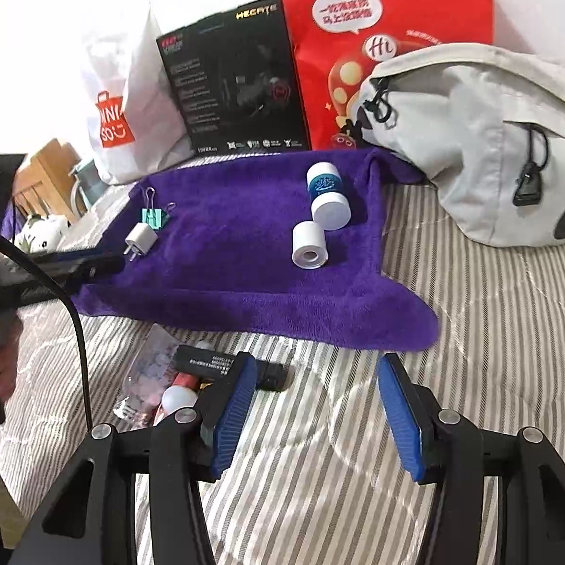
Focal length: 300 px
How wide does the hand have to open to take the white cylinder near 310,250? approximately 26 millimeters
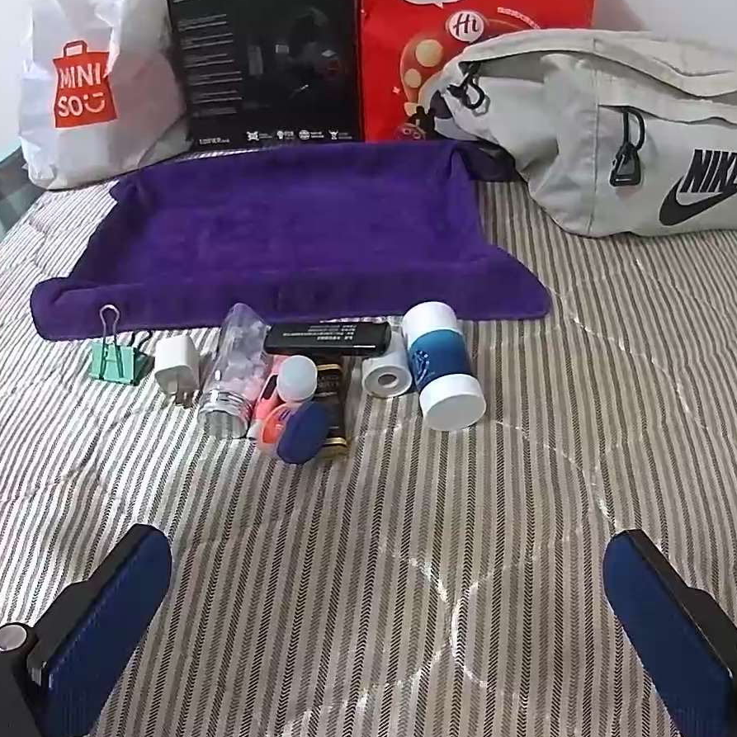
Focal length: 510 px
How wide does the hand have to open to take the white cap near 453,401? approximately 34 millimeters
